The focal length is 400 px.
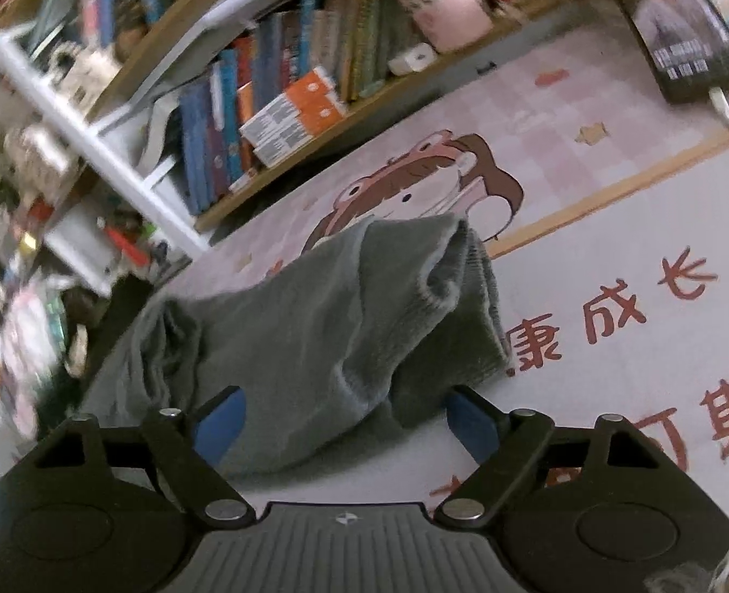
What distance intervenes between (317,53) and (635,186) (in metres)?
0.489

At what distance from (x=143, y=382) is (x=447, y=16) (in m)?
0.496

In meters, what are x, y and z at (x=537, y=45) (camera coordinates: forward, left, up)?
(0.393, -0.217, 0.306)

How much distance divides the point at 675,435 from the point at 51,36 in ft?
2.760

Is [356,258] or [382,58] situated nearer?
[356,258]

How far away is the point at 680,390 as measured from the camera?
0.337 ft

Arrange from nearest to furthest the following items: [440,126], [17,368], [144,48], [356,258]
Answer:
[356,258]
[440,126]
[144,48]
[17,368]

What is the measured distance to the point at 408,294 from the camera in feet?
0.485

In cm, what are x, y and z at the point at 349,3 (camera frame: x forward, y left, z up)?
(45.8, 1.6, 41.0)

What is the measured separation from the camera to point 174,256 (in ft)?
2.471

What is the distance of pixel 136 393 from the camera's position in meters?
0.268

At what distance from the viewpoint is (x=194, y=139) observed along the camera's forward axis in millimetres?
613

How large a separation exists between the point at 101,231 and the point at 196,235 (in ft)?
1.619

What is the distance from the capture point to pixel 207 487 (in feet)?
0.193

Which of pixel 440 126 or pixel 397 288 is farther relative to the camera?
pixel 440 126

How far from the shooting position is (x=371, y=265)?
0.183 m

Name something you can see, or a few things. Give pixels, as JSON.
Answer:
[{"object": "phone", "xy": [693, 28]}]

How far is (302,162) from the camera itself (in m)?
0.571
